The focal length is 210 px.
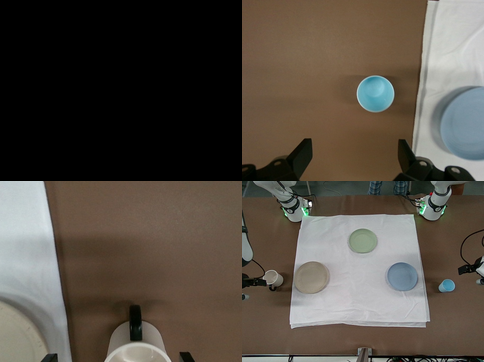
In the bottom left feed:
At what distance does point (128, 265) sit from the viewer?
1.067 feet

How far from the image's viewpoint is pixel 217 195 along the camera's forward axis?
29.9 cm

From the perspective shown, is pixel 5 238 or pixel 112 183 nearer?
pixel 112 183

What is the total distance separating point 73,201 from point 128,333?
0.211m

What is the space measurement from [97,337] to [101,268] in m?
0.122

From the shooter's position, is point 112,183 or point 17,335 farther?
point 17,335

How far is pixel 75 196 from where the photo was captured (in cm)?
31.1

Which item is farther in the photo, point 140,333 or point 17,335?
point 17,335

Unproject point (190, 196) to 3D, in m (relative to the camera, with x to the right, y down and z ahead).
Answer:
(0.102, -0.111, 0.302)

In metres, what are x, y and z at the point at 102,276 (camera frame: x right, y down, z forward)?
(-0.029, 0.008, 0.331)

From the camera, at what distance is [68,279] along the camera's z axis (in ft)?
1.096

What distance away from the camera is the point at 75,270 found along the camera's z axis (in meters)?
0.331

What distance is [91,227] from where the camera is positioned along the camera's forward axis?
31.8 centimetres

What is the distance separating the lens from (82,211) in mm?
314

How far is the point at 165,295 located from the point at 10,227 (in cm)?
26.2

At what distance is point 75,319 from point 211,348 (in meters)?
0.240

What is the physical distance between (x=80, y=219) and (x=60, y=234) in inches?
1.52

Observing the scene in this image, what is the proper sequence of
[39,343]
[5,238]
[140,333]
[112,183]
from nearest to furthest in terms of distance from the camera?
[140,333] < [112,183] < [5,238] < [39,343]

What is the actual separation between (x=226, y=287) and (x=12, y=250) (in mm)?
344

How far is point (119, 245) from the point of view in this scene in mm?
321

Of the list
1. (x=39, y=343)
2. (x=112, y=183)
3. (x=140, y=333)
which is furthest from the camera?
(x=39, y=343)

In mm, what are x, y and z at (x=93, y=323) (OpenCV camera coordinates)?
(-47, 87, 346)

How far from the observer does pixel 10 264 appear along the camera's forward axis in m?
0.332
